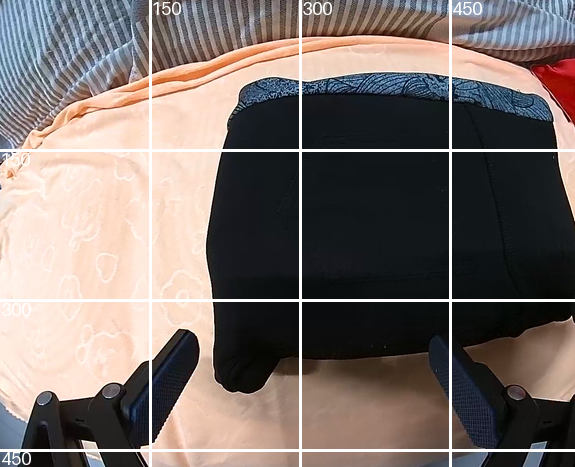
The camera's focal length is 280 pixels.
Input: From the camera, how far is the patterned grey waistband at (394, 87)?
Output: Roughly 16.1 cm
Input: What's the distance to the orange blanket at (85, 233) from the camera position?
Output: Roughly 25.7 cm
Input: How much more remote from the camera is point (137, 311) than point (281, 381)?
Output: Roughly 4.3 cm
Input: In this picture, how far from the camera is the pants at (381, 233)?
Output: Roughly 13.9 cm
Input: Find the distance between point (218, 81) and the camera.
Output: Roughly 30.6 cm
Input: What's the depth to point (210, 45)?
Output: Roughly 28.5 cm
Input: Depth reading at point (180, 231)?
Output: Roughly 25.0 cm
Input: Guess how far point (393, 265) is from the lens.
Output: Roughly 13.3 cm
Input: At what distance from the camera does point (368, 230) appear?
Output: Roughly 14.1 cm
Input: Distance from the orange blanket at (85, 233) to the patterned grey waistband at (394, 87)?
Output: Roughly 33.7 cm
